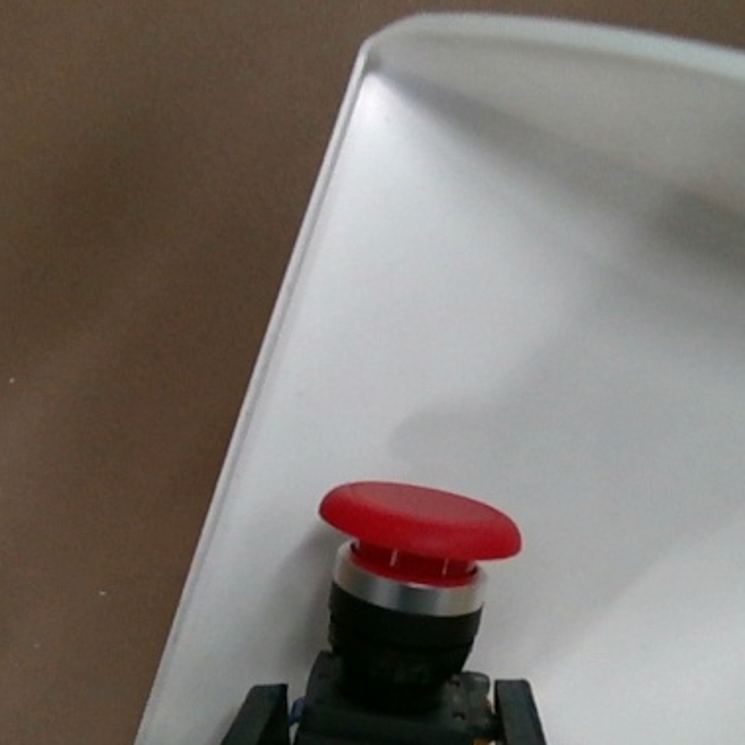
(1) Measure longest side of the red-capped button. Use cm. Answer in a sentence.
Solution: In the real world, the longest dimension of the red-capped button is about 3.9 centimeters.
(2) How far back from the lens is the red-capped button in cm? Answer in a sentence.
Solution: The red-capped button appears at a camera distance of 14.3 centimeters.
